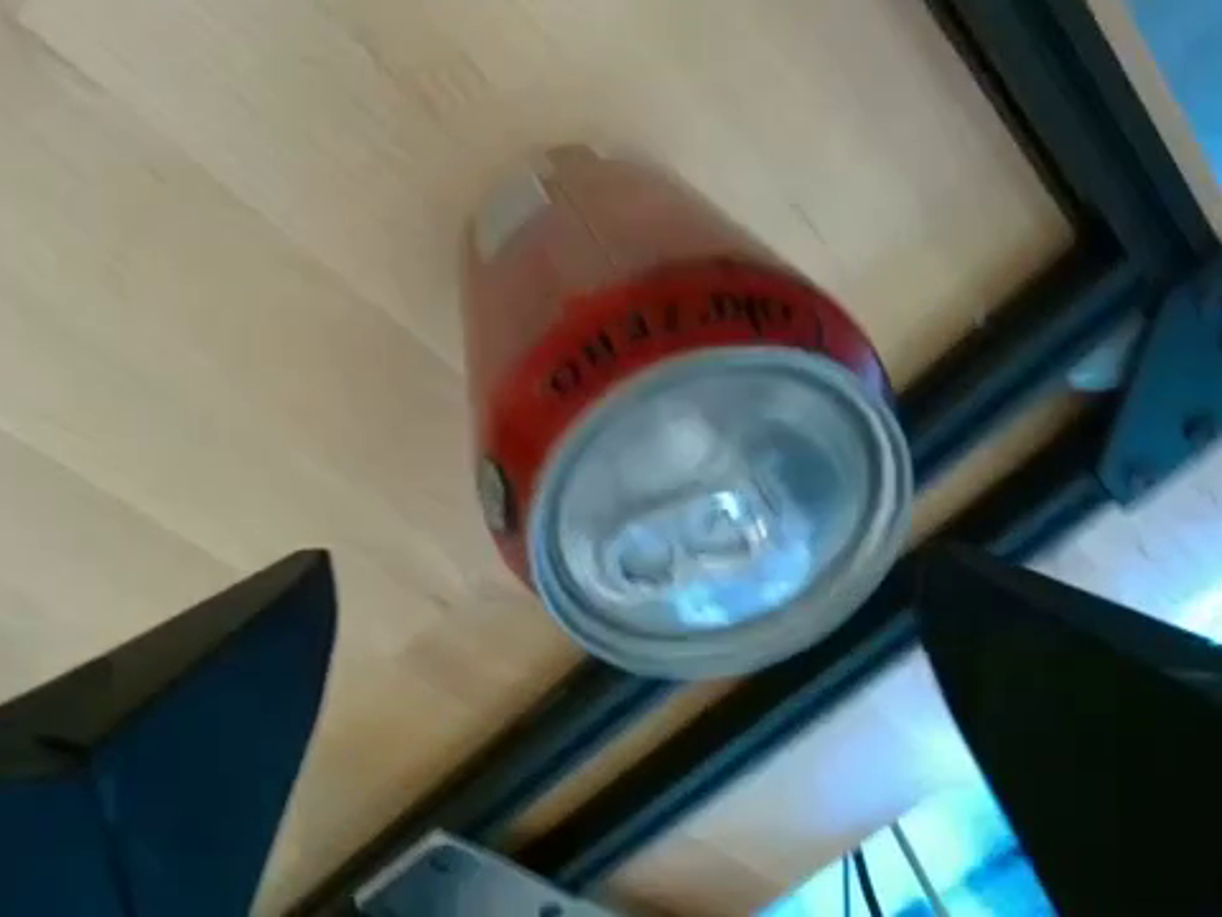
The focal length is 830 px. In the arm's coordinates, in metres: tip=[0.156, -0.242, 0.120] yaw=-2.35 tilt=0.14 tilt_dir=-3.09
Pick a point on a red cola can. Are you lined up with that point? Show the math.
Red cola can: at (693, 467)
Spot straight below the gripper: (614, 569)
Error right in the image: about 0.011 m
Error up in the image: about 0.013 m
Image right, in the arm's axes = (cos(yaw), sin(yaw)) = (cos(-2.35), sin(-2.35)) = (-0.703, -0.711)
Image up, in the arm's axes = (-sin(yaw), cos(yaw)) = (0.711, -0.703)
Move = error right * image right + error up * image up = 0.011 * (-0.703, -0.711) + 0.013 * (0.711, -0.703) = (0.002, -0.017) m
New position = tip + move = (0.156, -0.242) + (0.002, -0.017) = (0.158, -0.259) m
Distance to move = sqrt(0.002^2 + (-0.017)^2) = 0.017 m
Lined up (within 0.02 m)? 0.017 < 0.02, so yes
